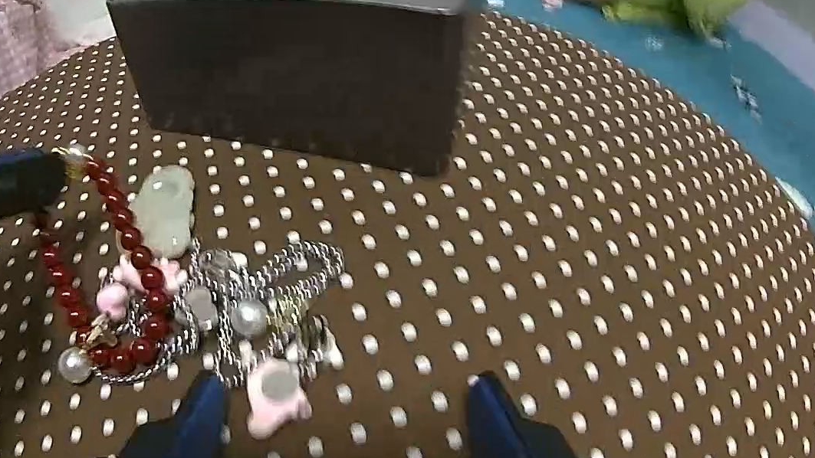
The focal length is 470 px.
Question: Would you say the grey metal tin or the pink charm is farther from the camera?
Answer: grey metal tin

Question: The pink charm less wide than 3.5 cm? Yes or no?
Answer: yes

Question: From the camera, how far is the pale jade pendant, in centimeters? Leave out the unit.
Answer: 16

